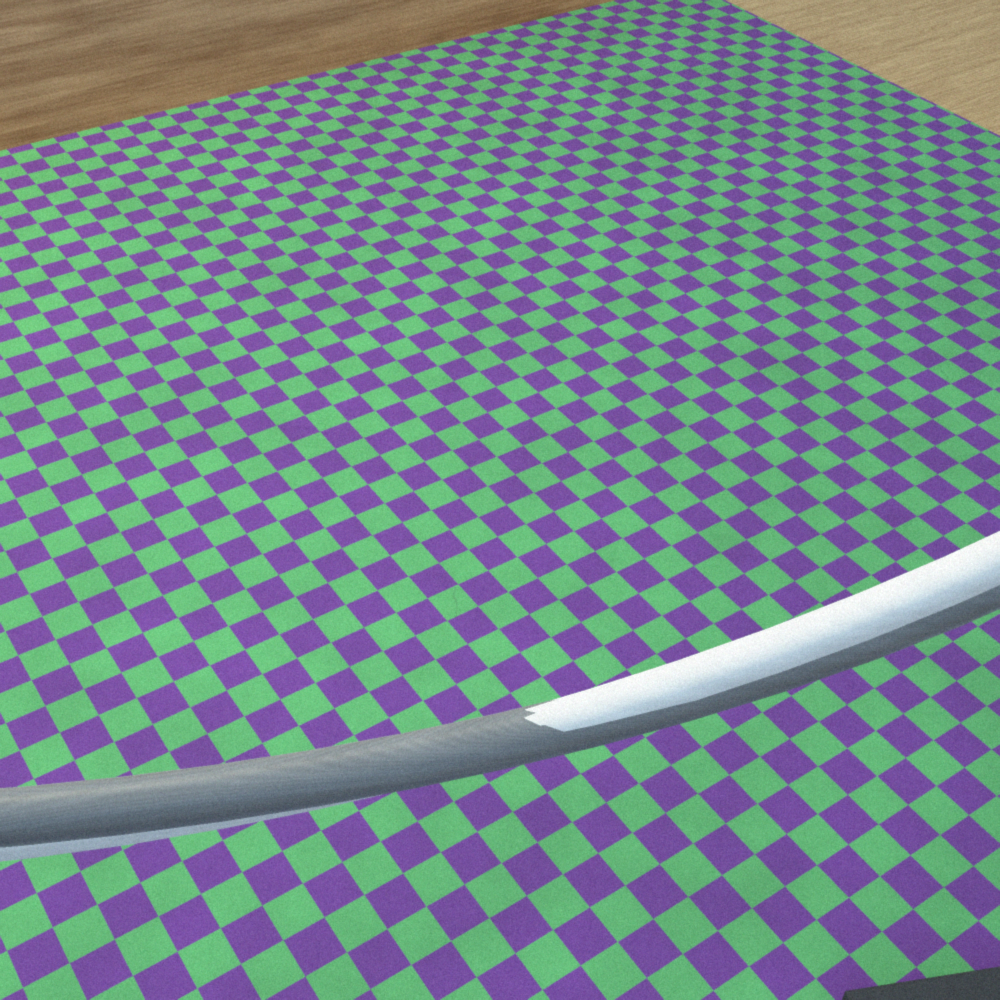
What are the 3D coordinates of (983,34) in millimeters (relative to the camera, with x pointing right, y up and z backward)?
(1173, 1130, -3197)

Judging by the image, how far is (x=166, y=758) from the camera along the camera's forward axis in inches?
22.47

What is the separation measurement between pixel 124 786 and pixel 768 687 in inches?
5.61

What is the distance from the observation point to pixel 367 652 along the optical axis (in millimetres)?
619

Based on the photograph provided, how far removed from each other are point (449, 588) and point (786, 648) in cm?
37.5

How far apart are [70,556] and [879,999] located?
42.7 cm

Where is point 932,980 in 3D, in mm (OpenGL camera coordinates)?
(160, -177, -486)

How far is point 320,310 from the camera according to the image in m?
0.83

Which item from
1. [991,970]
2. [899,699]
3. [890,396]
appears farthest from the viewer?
[890,396]

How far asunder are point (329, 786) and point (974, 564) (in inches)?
5.81

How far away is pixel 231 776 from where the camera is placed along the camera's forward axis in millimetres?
288

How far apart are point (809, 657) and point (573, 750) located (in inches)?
2.21

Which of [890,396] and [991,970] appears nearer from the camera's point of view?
[991,970]

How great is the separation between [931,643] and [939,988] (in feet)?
0.63

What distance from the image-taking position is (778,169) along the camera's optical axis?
0.99m

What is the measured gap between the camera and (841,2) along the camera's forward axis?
3.33 m

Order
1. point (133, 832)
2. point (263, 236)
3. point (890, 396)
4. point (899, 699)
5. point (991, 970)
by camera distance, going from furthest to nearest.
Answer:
point (263, 236) → point (890, 396) → point (899, 699) → point (991, 970) → point (133, 832)

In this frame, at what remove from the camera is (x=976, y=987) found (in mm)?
485

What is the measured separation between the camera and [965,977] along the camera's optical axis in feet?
1.60

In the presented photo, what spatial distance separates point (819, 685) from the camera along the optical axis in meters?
0.61

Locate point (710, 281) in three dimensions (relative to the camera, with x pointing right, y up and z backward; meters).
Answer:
(0.139, 0.144, -0.870)

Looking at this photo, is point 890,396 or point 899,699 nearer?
point 899,699

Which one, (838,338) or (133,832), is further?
(838,338)
